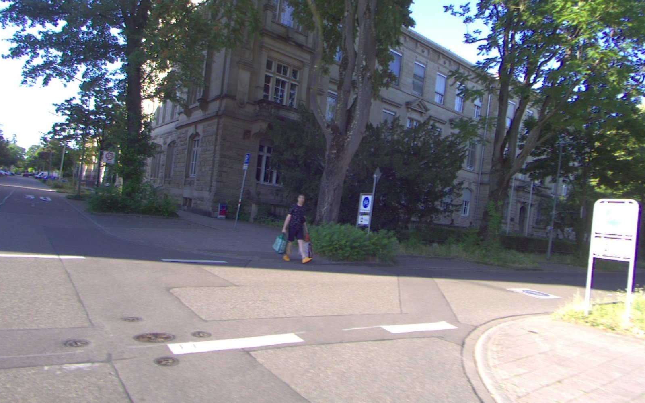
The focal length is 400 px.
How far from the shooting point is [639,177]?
80.4ft

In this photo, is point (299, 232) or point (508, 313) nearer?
point (508, 313)

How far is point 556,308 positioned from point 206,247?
30.7 feet

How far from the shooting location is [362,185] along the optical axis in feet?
64.2

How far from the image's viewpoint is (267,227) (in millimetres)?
20331

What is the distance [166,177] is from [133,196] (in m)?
15.3

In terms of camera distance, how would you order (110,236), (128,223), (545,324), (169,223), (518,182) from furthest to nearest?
(518,182), (169,223), (128,223), (110,236), (545,324)

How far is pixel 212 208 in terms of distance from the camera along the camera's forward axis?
23.2 meters

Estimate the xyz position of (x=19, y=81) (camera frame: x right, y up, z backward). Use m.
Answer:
(-14.69, 5.57, -19.22)

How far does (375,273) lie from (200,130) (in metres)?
18.8

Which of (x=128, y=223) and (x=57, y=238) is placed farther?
(x=128, y=223)

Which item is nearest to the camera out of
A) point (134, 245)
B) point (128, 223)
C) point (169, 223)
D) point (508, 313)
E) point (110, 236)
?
point (508, 313)

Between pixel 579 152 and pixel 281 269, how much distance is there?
25.7 meters

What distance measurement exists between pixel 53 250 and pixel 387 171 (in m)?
15.6

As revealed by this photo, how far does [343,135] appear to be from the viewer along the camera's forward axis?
14855 millimetres

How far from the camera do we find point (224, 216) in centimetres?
2332

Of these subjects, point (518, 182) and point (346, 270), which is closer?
point (346, 270)

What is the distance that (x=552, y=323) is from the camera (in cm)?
752

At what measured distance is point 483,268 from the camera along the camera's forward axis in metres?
17.0

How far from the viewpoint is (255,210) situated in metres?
22.9

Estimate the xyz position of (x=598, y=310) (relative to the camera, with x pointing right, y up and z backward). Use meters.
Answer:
(5.78, -2.20, -8.32)

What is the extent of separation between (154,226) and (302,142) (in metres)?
9.23

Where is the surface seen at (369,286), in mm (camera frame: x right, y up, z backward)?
(1024, -1792, -8671)
